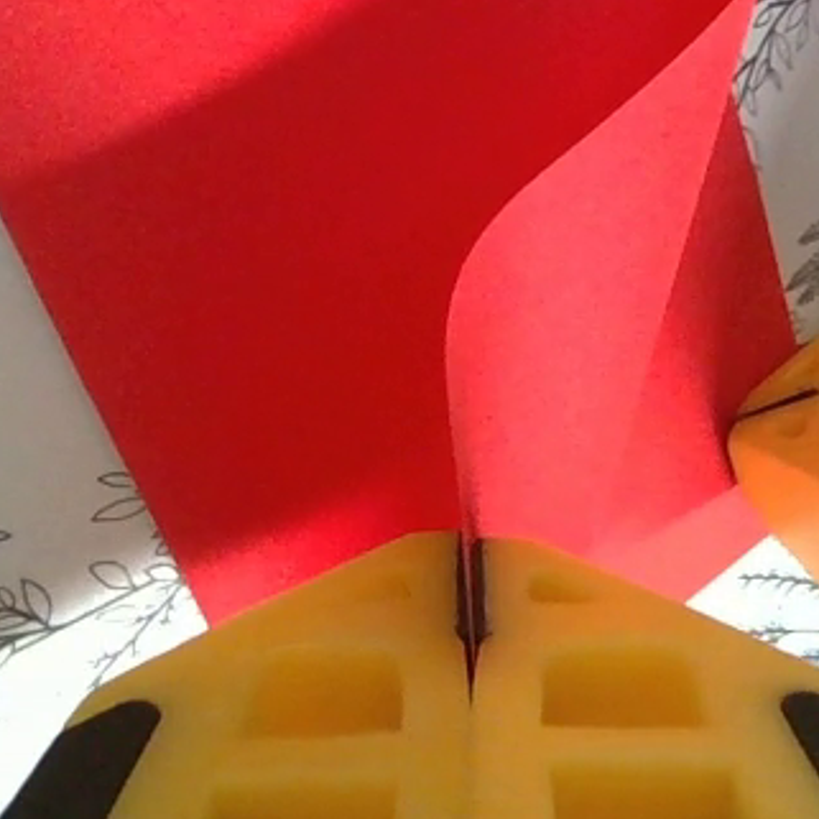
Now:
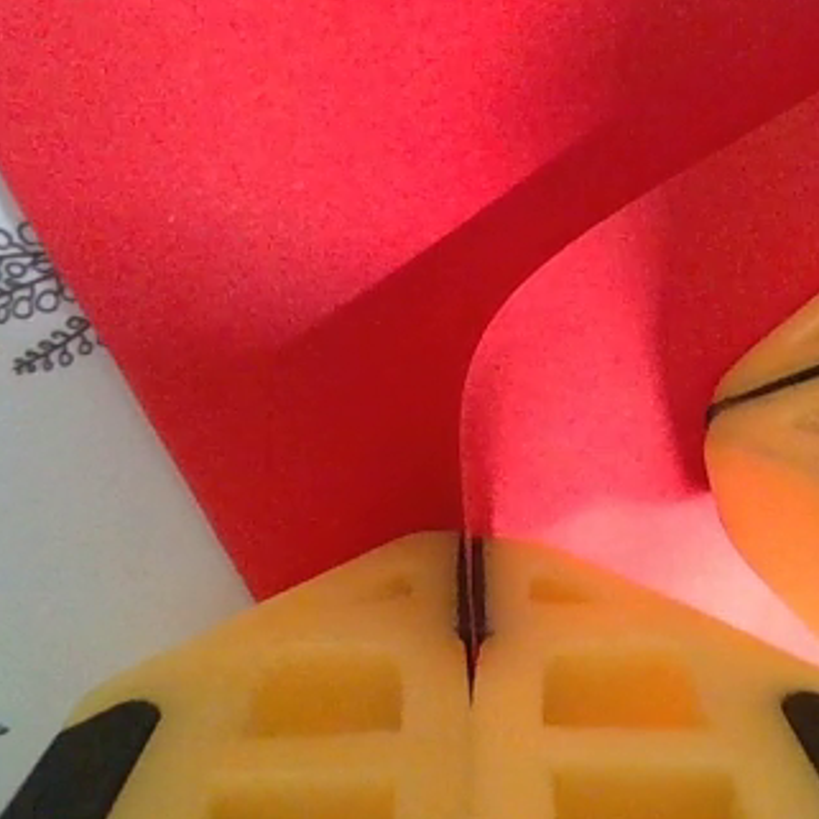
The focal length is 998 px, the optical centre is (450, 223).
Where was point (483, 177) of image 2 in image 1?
[302, 8]
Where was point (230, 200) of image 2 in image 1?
[92, 1]
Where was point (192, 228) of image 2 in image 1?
[60, 20]
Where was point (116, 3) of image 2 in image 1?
out of view
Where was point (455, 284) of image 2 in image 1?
[278, 92]
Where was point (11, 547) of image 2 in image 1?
out of view
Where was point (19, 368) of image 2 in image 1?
out of view
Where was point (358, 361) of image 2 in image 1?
[196, 145]
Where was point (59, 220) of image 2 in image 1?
out of view
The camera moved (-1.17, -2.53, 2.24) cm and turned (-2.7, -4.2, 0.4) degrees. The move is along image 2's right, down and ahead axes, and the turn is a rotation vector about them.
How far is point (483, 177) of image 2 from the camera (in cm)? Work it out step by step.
Same point in image 1: (302, 8)
Lens distortion: small
Corrected for the turn = (302, 8) rotated by (2.7, 4.2, -0.4) degrees = (373, -39)
Parallax in y = -39 - 177 = -216 px
Pixels from centre = -39 - 223 = -262 px
Depth = (focal length * move down - pixels from centre * move ahead) / parallax = (998 * (-2.53) - (-262) * 2.24) / (-216) = (-2524.94 - (-586.88)) / (-216) = -1938.06 / (-216) = 9.0 cm
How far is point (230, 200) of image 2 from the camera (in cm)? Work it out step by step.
Same point in image 1: (92, 1)
Lens distortion: small
Corrected for the turn = (92, 1) rotated by (2.7, 4.2, -0.4) degrees = (167, -41)
Parallax in y = -41 - 200 = -241 px
Pixels from centre = -41 - 223 = -264 px
Depth = (focal length * move down - pixels from centre * move ahead) / parallax = (998 * (-2.53) - (-264) * 2.24) / (-241) = (-2524.94 - (-591.36)) / (-241) = -1933.58 / (-241) = 8.0 cm
